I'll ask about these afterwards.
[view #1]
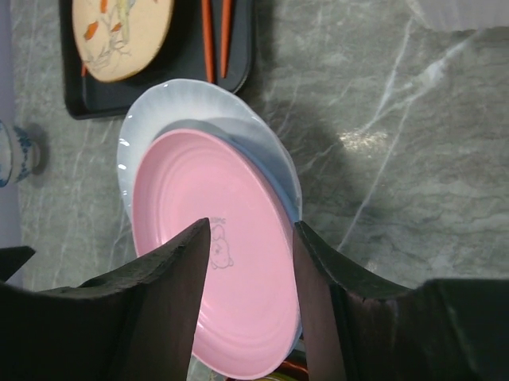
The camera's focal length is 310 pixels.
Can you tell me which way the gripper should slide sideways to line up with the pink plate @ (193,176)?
left
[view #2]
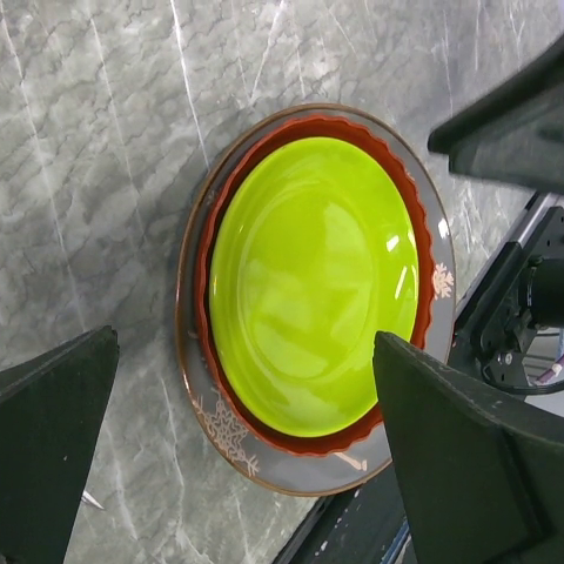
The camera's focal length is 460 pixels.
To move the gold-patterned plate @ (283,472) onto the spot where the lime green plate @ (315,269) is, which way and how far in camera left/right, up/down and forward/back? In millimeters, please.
right by 18 / up by 103 / forward by 14
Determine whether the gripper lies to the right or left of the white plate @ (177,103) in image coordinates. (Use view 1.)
right
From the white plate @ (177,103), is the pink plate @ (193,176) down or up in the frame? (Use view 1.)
down
